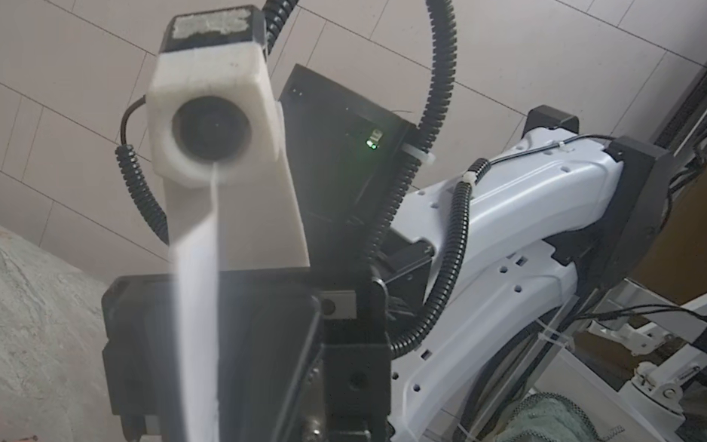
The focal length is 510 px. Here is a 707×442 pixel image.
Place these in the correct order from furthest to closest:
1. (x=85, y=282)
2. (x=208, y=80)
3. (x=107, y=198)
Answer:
(x=107, y=198)
(x=85, y=282)
(x=208, y=80)

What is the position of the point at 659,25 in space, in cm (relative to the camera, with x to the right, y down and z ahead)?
(32.1, -20.4, 69.0)

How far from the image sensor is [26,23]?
60.7cm

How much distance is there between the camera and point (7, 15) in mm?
601

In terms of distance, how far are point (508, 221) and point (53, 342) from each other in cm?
45.3

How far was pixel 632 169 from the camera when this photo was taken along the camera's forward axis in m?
0.407

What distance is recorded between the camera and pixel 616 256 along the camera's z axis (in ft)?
1.417

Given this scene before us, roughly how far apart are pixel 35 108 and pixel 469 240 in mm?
617

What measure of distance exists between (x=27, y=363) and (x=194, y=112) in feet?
1.541

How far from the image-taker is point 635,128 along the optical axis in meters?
0.719

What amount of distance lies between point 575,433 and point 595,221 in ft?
1.187

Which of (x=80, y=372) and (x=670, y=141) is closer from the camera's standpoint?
(x=80, y=372)

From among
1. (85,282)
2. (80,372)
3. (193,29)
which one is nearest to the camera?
(193,29)

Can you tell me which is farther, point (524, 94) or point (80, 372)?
point (524, 94)

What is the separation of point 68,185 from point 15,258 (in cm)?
13.5

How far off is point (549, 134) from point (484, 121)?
0.842 feet

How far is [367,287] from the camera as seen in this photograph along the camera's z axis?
0.190m

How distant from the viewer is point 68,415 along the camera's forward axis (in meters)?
0.422

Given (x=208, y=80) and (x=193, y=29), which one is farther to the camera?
(x=193, y=29)

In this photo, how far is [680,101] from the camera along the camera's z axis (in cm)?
71.1

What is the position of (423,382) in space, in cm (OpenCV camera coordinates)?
(4.8, 12.0, 42.8)

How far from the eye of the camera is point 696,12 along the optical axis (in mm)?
691

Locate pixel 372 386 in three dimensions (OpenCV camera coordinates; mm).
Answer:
(4, 55, 188)
